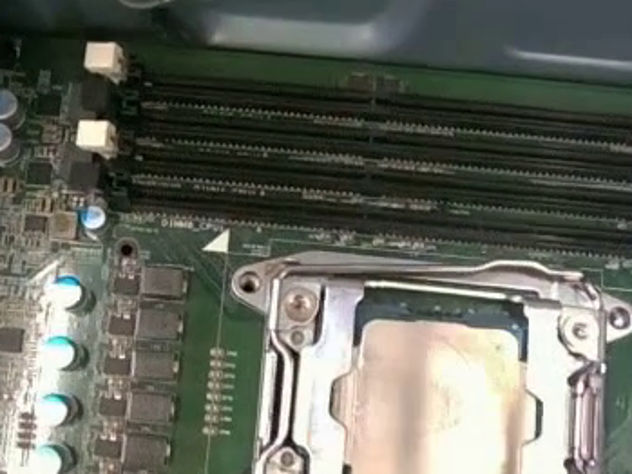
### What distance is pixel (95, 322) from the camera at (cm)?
roughly 17.5 cm

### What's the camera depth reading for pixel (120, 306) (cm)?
roughly 17.6 cm

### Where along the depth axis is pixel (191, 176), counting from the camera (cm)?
roughly 18.5 cm

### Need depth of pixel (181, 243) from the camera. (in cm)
roughly 18.2 cm

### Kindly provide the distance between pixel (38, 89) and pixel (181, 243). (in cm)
roughly 5.7 cm

